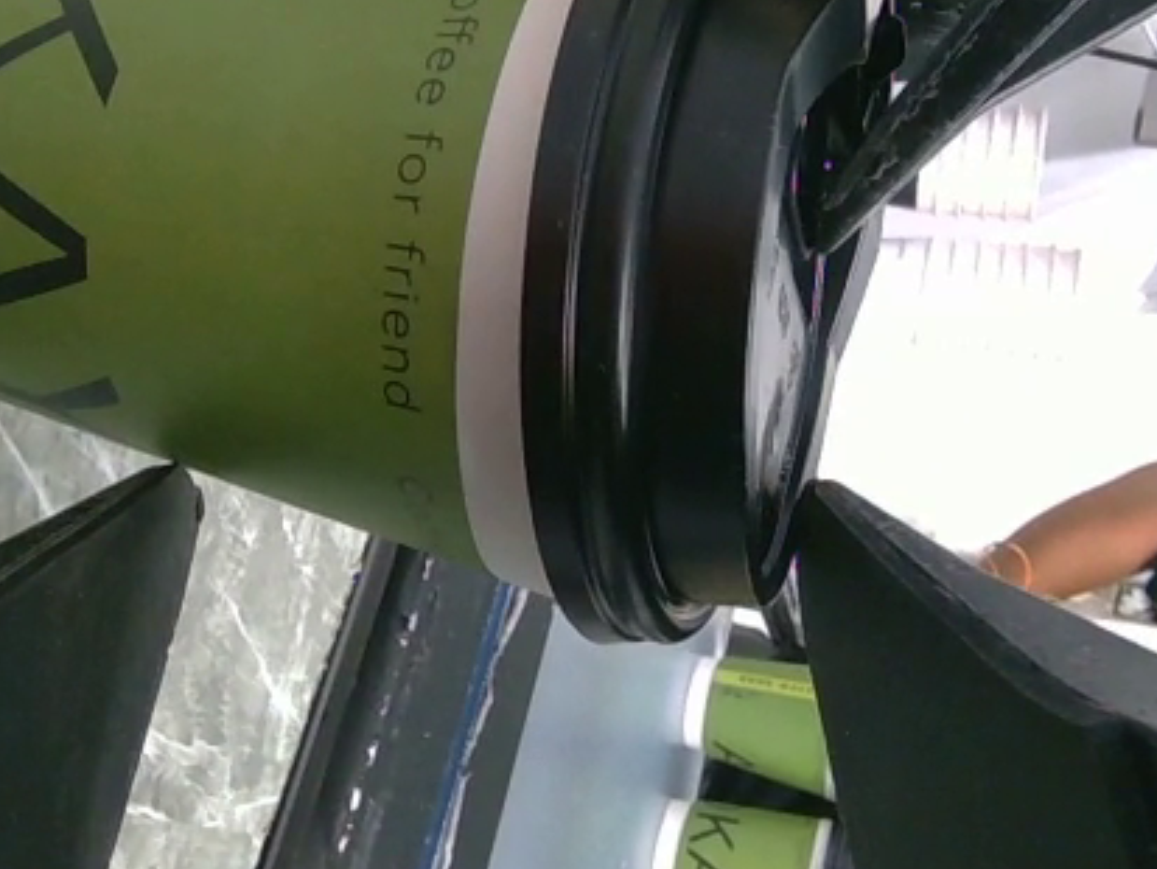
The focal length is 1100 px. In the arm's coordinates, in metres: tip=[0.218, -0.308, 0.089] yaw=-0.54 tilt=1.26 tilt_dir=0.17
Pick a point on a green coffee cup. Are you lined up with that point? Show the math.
Green coffee cup: at (281, 225)
Spot straight below the gripper: (24, 425)
Gap right in the picture ≈ -0.036 m, after correcting for the viewing angle (in raw pixels, the point is right of the landing spot)
Gap up in the picture ≈ 0.039 m
Picture right, in the arm's axes = (cos(yaw), sin(yaw)) = (cos(-0.54), sin(-0.54)) = (0.858, -0.514)
Picture up, in the arm's axes = (-sin(yaw), cos(yaw)) = (0.514, 0.858)
Move = gap right × picture right + gap up × picture up = -0.036 × (0.858, -0.514) + 0.039 × (0.514, 0.858) = (-0.011, 0.052) m
Goal = tip + move = (0.218, -0.308) + (-0.011, 0.052) = (0.207, -0.256) m
Length of the move = √((-0.011)² + 0.052²) = 0.053 m
Lined up (within 0.02 m)? 0.053 ≥ 0.02, so no
